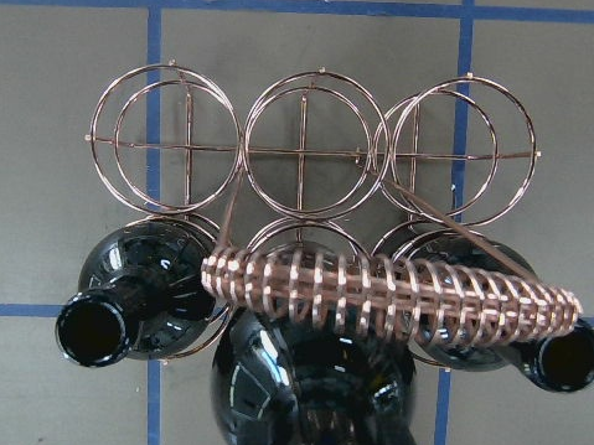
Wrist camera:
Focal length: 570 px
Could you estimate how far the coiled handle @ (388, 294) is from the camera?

Depth: 13.0 centimetres.

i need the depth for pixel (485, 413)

Estimated at 47.5 centimetres.

